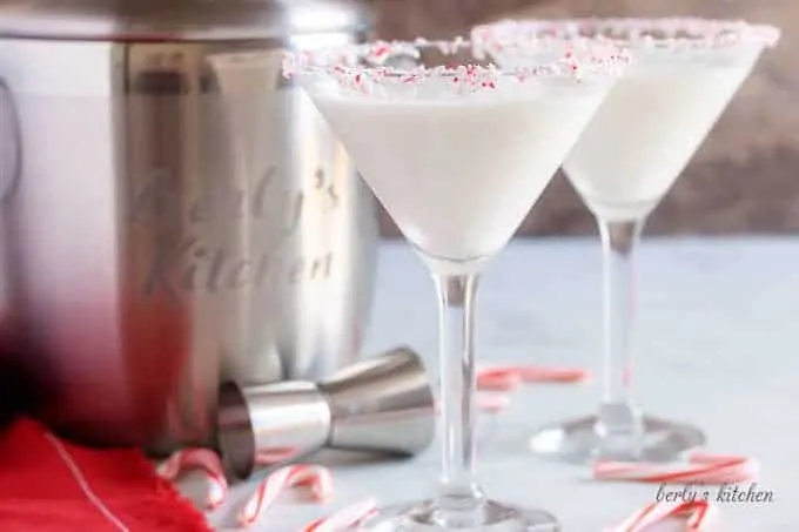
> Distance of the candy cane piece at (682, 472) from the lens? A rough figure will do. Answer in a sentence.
I'd estimate 800 millimeters.
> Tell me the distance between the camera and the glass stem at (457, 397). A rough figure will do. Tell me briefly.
Close to 776 millimeters.
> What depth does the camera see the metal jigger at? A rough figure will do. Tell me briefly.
About 820 millimeters.
